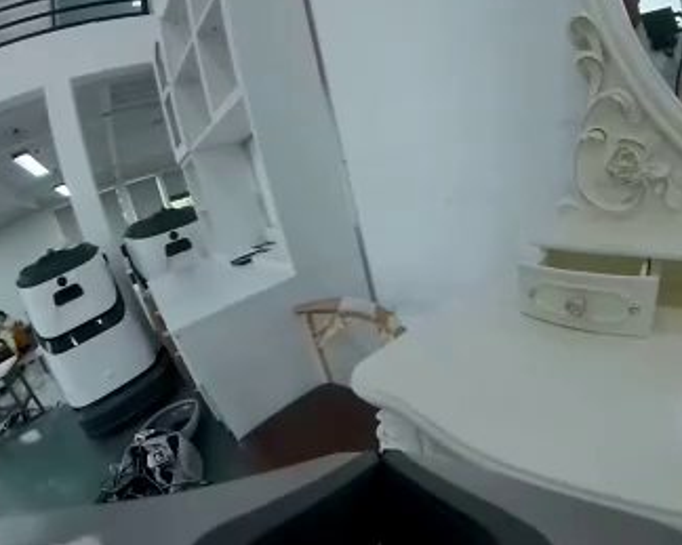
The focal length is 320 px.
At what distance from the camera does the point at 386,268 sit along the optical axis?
103.2 centimetres

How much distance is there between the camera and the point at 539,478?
196 millimetres

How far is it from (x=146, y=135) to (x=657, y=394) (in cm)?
525.2

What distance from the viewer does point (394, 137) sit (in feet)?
2.689

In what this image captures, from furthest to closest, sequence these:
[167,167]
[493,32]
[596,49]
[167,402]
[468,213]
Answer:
[167,167], [167,402], [468,213], [493,32], [596,49]

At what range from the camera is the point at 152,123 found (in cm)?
396.6

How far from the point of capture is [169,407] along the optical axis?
1.736 metres

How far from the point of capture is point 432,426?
0.943ft

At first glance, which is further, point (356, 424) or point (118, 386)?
point (118, 386)

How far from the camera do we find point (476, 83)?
588mm

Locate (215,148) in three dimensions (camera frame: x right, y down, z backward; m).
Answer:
(-0.589, -0.581, -1.440)

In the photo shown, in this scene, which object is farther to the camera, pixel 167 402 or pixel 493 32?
pixel 167 402

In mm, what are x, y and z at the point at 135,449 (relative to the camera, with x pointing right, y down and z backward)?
(-978, 784, -1242)

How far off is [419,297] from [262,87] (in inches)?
30.07

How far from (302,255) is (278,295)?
0.446 ft

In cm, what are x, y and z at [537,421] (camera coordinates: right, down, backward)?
(18.3, 13.9, -24.3)

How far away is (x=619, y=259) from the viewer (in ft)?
1.142

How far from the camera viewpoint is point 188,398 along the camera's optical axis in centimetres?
184.0

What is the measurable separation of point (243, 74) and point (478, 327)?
2.823 ft

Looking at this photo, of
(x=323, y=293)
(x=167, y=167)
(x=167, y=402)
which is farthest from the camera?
(x=167, y=167)

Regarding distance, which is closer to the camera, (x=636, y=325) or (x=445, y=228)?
(x=636, y=325)

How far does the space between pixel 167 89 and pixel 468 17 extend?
56.11 inches

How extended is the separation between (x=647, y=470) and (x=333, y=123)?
1.070 m
